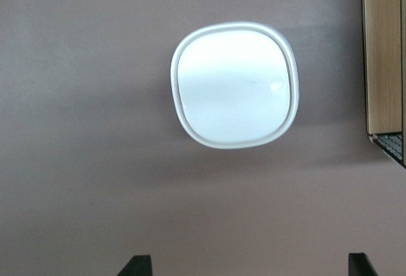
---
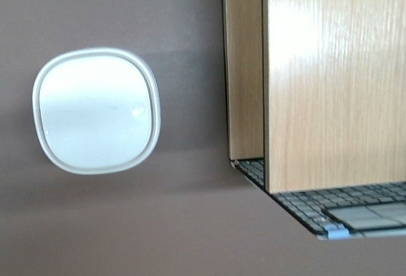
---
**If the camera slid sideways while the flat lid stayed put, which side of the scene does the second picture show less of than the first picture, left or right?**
left

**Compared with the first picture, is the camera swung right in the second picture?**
yes

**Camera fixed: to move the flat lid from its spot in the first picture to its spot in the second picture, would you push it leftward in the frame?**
yes

